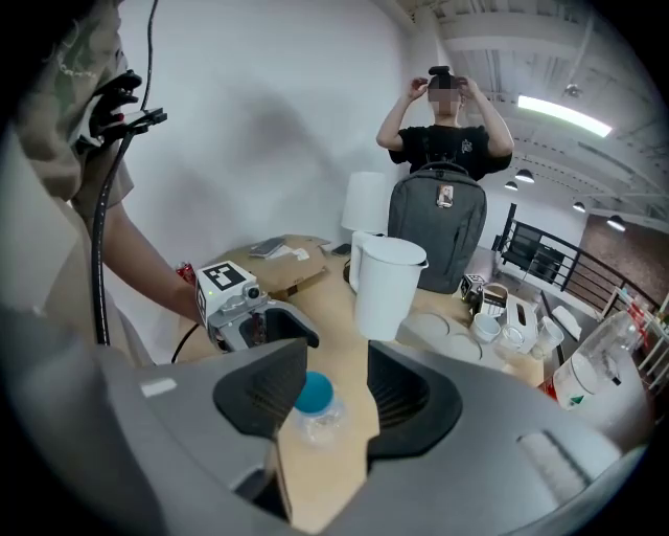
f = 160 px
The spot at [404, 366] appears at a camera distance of 6.8 centimetres.
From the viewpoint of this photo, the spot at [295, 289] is 52.7 centimetres away.
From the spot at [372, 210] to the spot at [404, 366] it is 44.8 centimetres.
